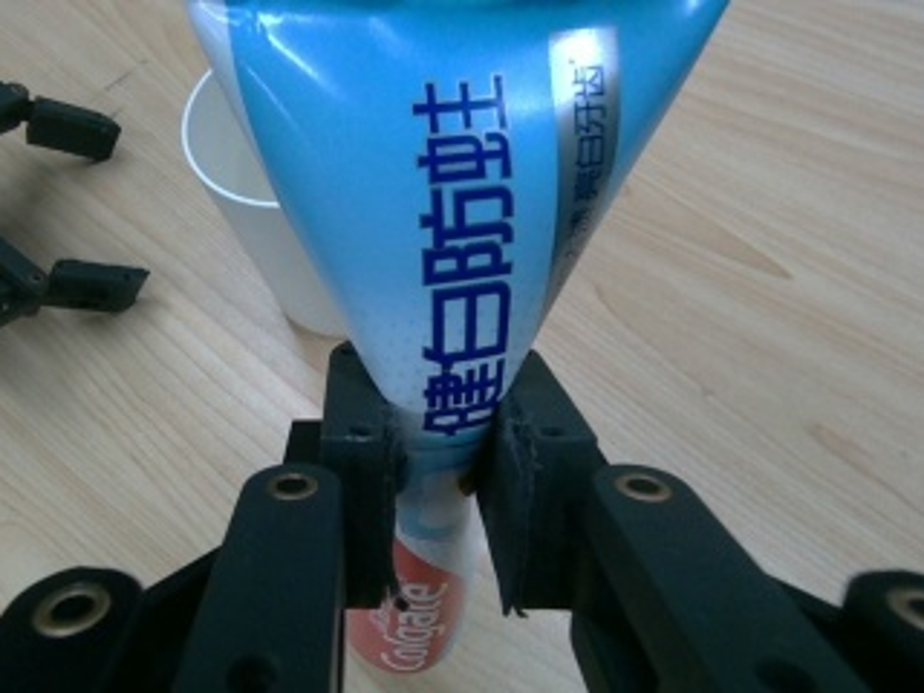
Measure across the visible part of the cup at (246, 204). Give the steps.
Actual size ≈ 9.9 cm
Edge pixels: (191, 97), (312, 330)
Size in the image = sqrt((312 - 191)^2 + (330 - 97)^2) = 263 px
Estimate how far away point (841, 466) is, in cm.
21.7
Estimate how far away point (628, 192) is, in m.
0.276
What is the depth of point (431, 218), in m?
0.063
